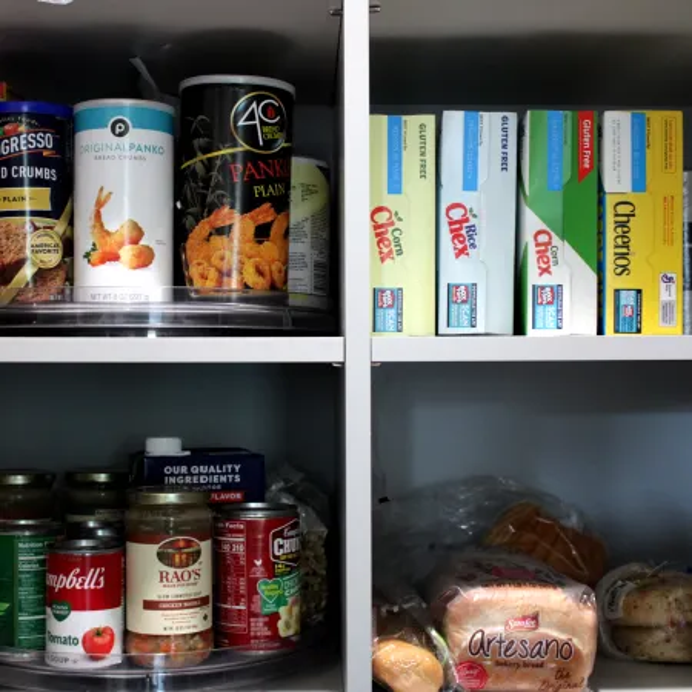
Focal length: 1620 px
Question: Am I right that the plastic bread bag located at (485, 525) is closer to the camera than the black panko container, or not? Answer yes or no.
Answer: No.

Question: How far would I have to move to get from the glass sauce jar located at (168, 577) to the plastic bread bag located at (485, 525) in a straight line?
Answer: They're about 0.41 m apart.

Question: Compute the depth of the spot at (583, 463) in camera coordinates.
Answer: About 1.60 m.

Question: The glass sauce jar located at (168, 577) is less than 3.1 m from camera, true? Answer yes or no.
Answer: Yes.

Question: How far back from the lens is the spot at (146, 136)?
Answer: About 1.31 m from the camera.

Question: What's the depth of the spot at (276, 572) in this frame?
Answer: 1.31 m.

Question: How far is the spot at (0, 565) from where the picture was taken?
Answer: Approximately 1.33 m.

